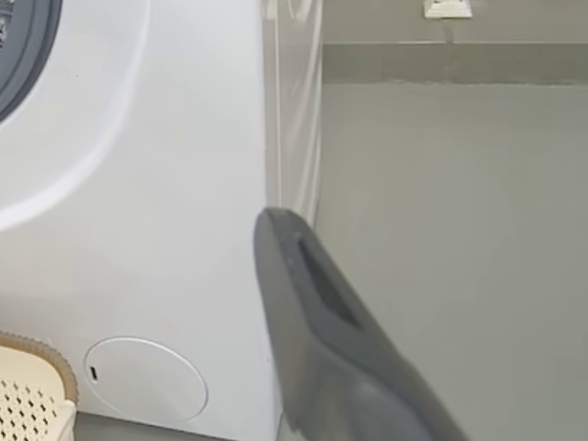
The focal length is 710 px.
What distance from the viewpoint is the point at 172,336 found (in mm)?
560

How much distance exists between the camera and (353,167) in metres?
1.012

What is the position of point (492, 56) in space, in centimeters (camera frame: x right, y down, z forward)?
(29.6, -25.4, 118.5)

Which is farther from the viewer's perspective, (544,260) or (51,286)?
(544,260)

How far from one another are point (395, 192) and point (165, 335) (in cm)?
48.0

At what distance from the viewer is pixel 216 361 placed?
0.568m

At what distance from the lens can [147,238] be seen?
1.658ft

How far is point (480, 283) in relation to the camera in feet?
2.721

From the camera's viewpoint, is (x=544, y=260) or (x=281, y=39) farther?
(x=544, y=260)

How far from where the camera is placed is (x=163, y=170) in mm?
468

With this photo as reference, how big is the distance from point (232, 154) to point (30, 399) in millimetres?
285

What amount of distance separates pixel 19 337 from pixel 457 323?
1.417 ft

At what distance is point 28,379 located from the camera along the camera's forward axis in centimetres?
56.5

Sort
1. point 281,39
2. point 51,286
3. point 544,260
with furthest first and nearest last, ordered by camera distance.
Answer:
point 544,260 → point 51,286 → point 281,39

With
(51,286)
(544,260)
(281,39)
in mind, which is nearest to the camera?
(281,39)

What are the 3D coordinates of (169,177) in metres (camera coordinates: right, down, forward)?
(-0.081, -0.027, 0.471)

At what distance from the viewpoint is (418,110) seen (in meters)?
1.147

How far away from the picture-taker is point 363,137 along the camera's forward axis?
1.079 metres

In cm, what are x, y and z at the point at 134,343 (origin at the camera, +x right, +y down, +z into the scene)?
(-12.5, 10.0, 57.2)

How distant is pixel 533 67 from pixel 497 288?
503 millimetres

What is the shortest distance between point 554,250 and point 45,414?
0.574 metres

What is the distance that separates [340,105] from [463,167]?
0.744 feet
